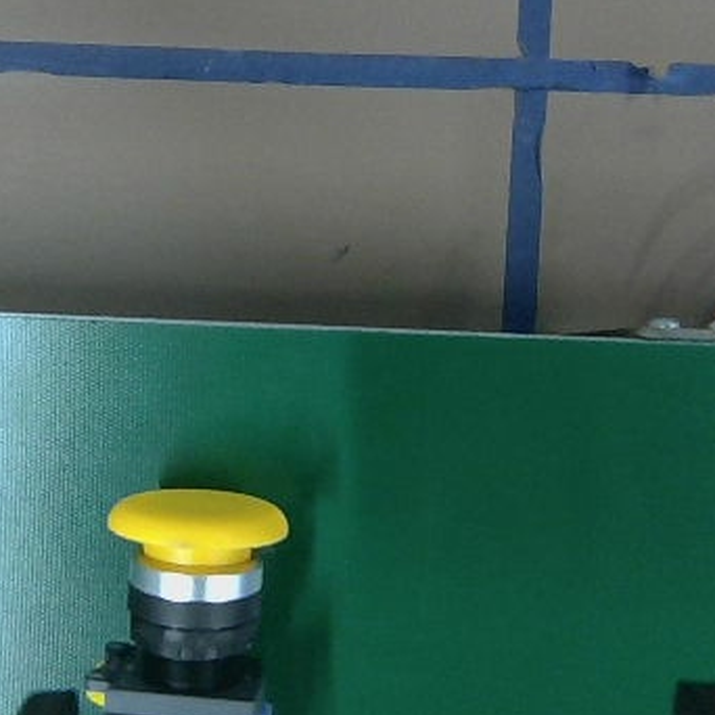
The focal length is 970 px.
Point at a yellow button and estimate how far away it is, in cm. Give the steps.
Pixel: (203, 527)
Edges: (109, 516), (279, 539)
Size in the image = √((279 - 109)² + (539 - 516)²) = 172 px
Physical size ≈ 3.8 cm
Distance from the camera = focal length · physical size / size in the image = 970 · 3.8 / 172 = 21.4 cm
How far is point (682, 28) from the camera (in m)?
0.30
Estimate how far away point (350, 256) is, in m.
0.30
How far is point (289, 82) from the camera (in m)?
0.30
